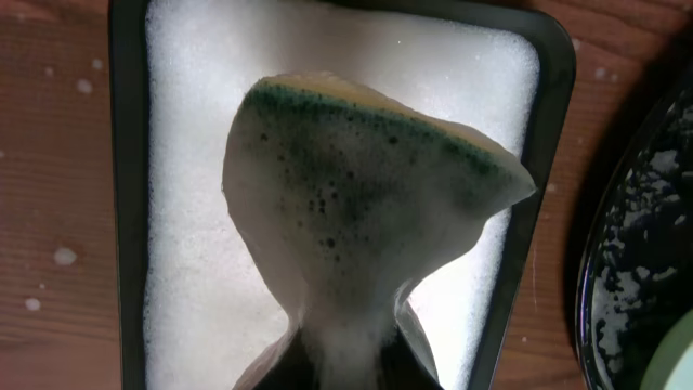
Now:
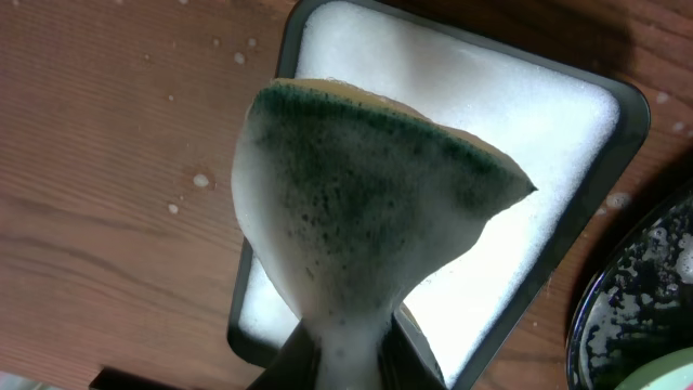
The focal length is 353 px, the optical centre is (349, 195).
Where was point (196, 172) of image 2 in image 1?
[56, 247]
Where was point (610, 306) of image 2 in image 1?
[608, 291]
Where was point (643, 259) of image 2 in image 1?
[625, 226]
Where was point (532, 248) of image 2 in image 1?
[497, 242]
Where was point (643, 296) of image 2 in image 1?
[639, 270]
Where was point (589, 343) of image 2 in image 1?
[600, 344]
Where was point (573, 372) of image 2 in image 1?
[595, 385]
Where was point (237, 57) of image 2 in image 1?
[82, 86]
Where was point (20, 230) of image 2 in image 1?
out of view
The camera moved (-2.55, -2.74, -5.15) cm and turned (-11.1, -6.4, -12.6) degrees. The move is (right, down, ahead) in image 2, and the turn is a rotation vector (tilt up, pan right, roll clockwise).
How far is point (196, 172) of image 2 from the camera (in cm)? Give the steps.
In image 1: (56, 247)
Lens distortion: small
Without the rotation = (56, 247) rotated by (11.1, 6.4, 12.6) degrees = (119, 121)
Shift in x = 119 - 196 = -77 px
Pixels from centre = 119 - 349 = -230 px
Depth = (focal length * move right - pixels from centre * move ahead) / shift = (353 * (-2.55) - (-230) * (-5.15)) / (-77) = (-900.15 - 1184.5) / (-77) = -2084.65 / (-77) = 27.1 cm
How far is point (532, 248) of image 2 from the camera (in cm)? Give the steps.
In image 1: (497, 242)
Lens distortion: small
Without the rotation = (497, 242) rotated by (11.1, 6.4, 12.6) degrees = (536, 211)
Shift in y = 211 - 248 = -37 px
Pixels from centre = 211 - 195 = 16 px
Depth = (focal length * move down - pixels from centre * move ahead) / shift = (353 * (-2.74) - 16 * (-5.15)) / (-37) = (-967.22 - (-82.4)) / (-37) = -884.82 / (-37) = 23.9 cm
